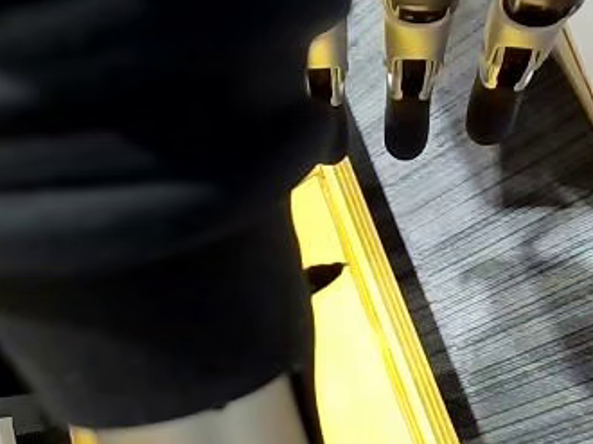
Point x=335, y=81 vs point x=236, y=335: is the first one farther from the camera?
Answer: Yes
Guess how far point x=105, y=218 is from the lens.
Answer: 5.7cm
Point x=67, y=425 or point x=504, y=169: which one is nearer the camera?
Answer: Point x=67, y=425
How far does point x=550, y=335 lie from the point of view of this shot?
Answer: 56.1cm
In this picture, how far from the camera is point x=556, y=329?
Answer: 55.8cm
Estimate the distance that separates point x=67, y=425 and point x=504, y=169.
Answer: 59.5cm
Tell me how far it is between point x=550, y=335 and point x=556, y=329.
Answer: 0.8cm
